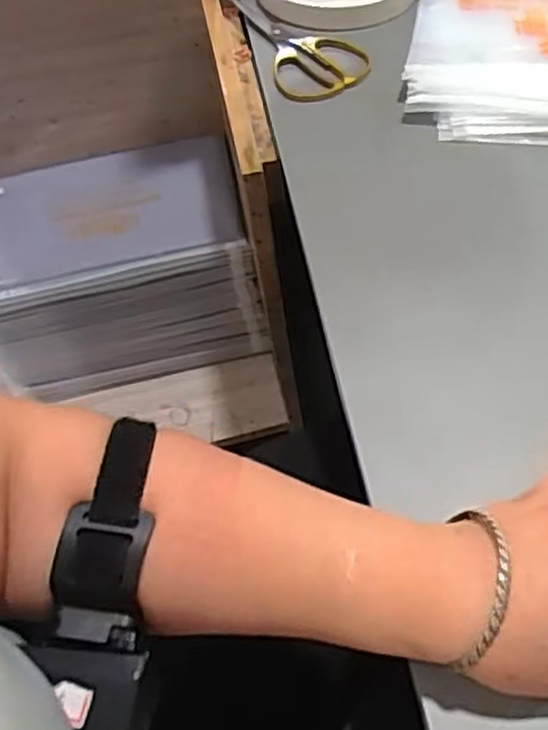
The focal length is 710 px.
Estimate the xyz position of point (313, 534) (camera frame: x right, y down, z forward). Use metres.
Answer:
(0.020, 0.071, 0.338)

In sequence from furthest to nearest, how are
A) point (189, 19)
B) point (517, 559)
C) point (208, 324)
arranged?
point (208, 324)
point (189, 19)
point (517, 559)

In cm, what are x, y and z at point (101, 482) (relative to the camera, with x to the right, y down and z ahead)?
(-7.1, 4.6, 34.3)

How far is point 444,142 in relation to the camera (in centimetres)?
53.6

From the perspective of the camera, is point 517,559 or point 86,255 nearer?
point 517,559

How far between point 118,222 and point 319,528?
57.7 cm

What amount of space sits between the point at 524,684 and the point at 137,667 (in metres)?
0.16

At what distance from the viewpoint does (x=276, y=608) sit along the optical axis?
33.7 cm

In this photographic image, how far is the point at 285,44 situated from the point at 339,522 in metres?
0.45

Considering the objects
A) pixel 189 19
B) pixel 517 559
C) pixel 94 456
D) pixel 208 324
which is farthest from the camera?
pixel 208 324

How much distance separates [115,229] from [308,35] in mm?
326

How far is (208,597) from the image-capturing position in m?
0.34

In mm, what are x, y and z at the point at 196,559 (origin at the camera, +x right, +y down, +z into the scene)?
(-29, 77, 335)

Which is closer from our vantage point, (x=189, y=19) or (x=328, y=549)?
(x=328, y=549)

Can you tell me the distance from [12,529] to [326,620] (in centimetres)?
13.5

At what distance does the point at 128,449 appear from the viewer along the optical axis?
35.3 centimetres

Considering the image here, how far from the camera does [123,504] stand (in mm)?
339

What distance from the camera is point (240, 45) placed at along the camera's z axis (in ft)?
2.14

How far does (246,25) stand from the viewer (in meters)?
0.64

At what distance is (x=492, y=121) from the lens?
20.52 inches

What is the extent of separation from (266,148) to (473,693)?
403 mm

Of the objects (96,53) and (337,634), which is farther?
(96,53)

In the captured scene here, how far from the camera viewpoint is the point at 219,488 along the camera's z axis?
345 mm
